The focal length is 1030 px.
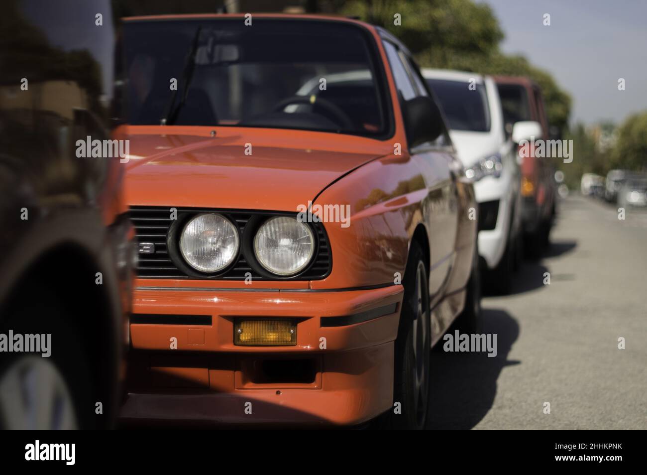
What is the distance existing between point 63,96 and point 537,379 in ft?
13.8

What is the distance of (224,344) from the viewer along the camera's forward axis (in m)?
3.29

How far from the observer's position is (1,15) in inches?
72.3

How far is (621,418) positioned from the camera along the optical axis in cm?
485

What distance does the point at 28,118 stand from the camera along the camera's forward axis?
1.92 metres

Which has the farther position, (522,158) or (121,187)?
(522,158)

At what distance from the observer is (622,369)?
609 centimetres

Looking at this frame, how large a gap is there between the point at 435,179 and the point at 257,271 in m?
1.67

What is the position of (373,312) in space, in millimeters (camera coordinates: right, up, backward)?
(166, -253, -3445)

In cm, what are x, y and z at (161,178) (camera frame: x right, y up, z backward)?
(-56, 20, -353)

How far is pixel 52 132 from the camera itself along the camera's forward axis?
2023mm

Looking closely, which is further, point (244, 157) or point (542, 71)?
point (542, 71)

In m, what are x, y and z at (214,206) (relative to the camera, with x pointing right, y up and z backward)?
(-0.36, 0.10, -3.40)

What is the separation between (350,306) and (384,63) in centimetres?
191

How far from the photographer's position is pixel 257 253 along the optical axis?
11.2ft

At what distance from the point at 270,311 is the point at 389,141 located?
1520mm

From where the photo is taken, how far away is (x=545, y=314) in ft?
27.6

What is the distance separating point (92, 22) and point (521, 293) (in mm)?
7990

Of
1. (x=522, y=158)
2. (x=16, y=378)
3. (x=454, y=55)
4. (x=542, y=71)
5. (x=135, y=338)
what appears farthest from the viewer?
(x=542, y=71)

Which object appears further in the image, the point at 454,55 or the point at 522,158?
the point at 454,55

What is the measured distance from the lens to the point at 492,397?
5.32 meters

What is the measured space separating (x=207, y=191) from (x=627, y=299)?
22.8ft

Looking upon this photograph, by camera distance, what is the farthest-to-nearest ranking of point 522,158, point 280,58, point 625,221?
point 625,221
point 522,158
point 280,58
